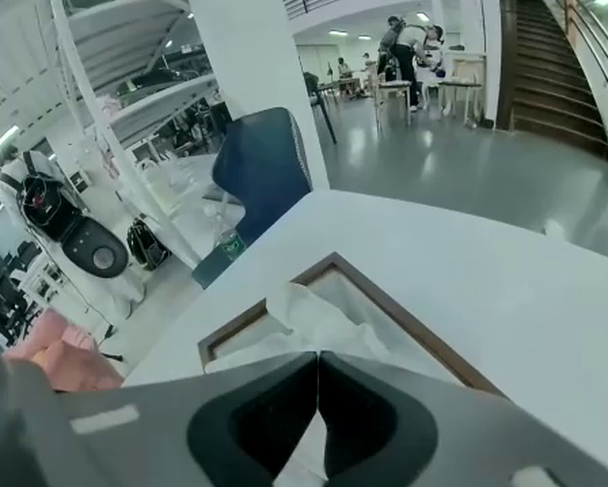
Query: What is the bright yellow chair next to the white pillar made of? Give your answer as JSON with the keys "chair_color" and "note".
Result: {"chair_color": "dark blue", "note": "The chair next to the white pillar is dark blue, not bright yellow, and I can't tell for certain what it is made of."}
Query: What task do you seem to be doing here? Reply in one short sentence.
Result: I seem to be handling or wiping with the white cloth-like material on the brown-edged frame.
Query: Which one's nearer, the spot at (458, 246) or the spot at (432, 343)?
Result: spot at (432, 343)
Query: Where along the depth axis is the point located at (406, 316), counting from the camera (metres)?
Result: 0.179
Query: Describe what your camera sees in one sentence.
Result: My gripper is over a white table holding a brown-edged frame with crumpled white material on it, in a large room with a dark blue chair, a staircase and people working in the background.
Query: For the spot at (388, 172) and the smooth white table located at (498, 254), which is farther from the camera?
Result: spot at (388, 172)
